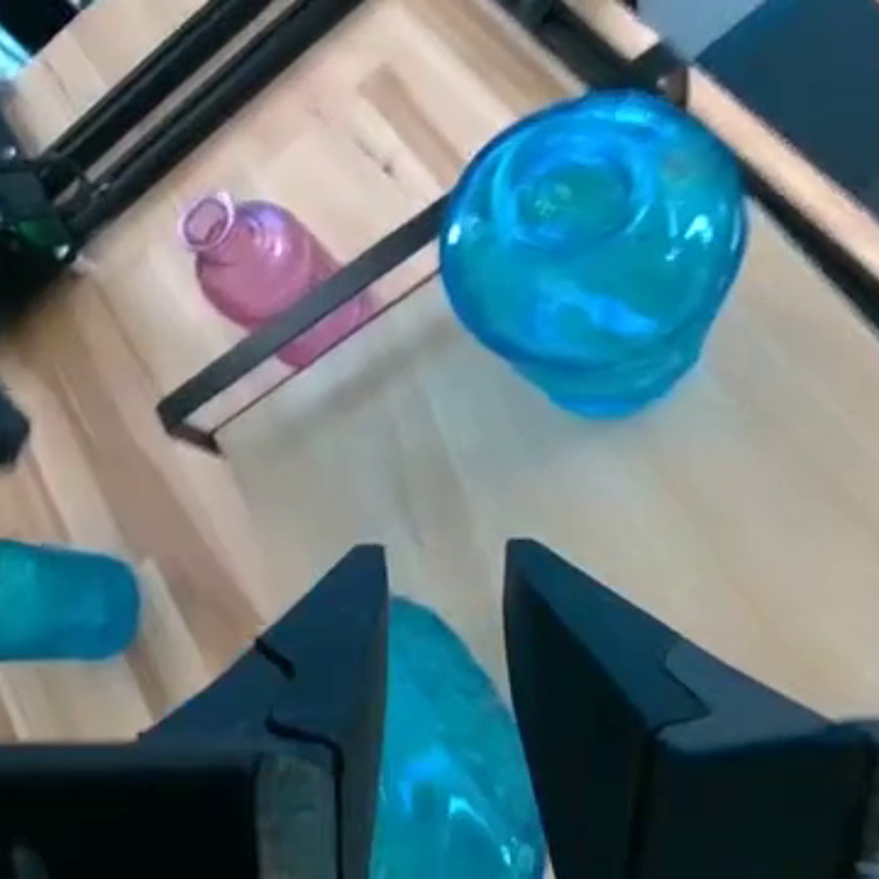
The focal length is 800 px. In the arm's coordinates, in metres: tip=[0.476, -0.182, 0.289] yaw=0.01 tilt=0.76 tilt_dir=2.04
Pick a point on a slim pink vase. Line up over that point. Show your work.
Slim pink vase: at (264, 260)
Going straight down, the gripper lands at: (589, 637)
Offset right in the image ~ -0.139 m
Offset up in the image ~ 0.177 m
Image right, in the arm's axes = (cos(yaw), sin(yaw)) = (cos(0.01), sin(0.01)) = (1.000, 0.010)
Image up, in the arm's axes = (-sin(yaw), cos(yaw)) = (-0.010, 1.000)
Move = offset right * image right + offset up * image up = -0.139 * (1.000, 0.010) + 0.177 * (-0.010, 1.000) = (-0.141, 0.176) m
New position = tip + move = (0.476, -0.182) + (-0.141, 0.176) = (0.335, -0.006) m
Length of the move = sqrt((-0.141)**2 + 0.176**2) = 0.226 m
Already lined up (within 0.02 m)? 0.226 >= 0.02, so no
